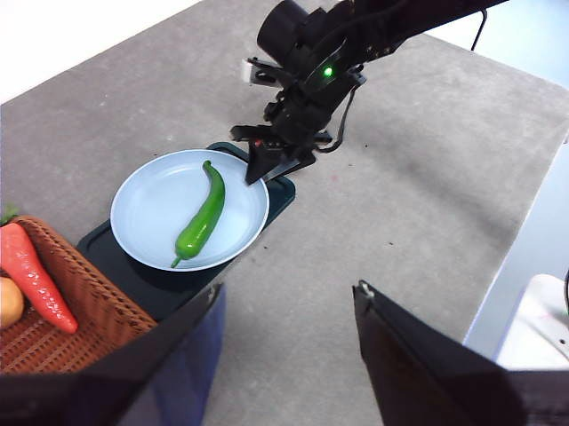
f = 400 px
1. How far from the camera would you say the spot at (404, 281) is?
503 mm
2. Please report the distance between the lens and the spot at (212, 120).
680 mm
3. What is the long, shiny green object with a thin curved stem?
It is a green pepper.
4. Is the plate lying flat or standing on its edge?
The plate is lying flat.
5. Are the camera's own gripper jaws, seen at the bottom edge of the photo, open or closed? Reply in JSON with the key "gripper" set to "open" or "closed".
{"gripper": "open"}
